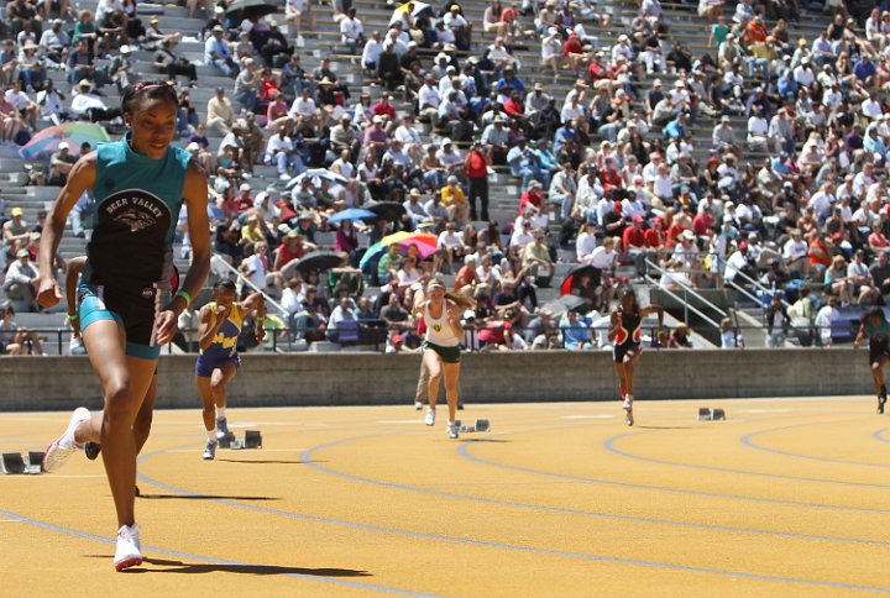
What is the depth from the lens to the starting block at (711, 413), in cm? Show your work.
Edges: (697, 414), (725, 414)
Actual size parallel to the image plane ~ 40.5 cm
Size in pixels = 725 - 697 = 28 px
Focal length ~ 1810 px
Depth = focal length * actual size / size in pixels = 1810 * 40.5 / 28 = 2618.0 cm
